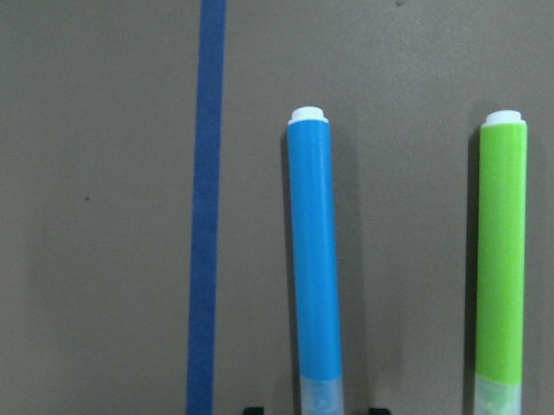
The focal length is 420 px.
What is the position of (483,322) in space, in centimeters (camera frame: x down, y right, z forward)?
(4.1, 7.4, 15.0)

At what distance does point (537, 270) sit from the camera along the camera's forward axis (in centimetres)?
15.9

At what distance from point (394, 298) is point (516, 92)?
9.4cm

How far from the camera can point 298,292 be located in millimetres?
151

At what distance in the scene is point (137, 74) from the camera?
0.166 metres

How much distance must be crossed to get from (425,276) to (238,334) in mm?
75

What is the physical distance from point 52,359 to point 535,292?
18.6 centimetres

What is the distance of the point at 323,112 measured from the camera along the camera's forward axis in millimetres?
164

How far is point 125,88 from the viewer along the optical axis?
166mm

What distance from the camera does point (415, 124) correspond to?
163 mm

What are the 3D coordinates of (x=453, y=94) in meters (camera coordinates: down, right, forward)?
(-0.045, 0.069, 0.164)

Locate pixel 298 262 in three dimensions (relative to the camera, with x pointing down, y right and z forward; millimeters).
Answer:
(20, 8, 151)

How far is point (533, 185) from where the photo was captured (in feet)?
0.528

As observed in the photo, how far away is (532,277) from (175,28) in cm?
17.0

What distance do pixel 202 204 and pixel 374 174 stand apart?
68 mm

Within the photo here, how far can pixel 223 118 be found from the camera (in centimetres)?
16.5

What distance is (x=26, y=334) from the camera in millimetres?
162
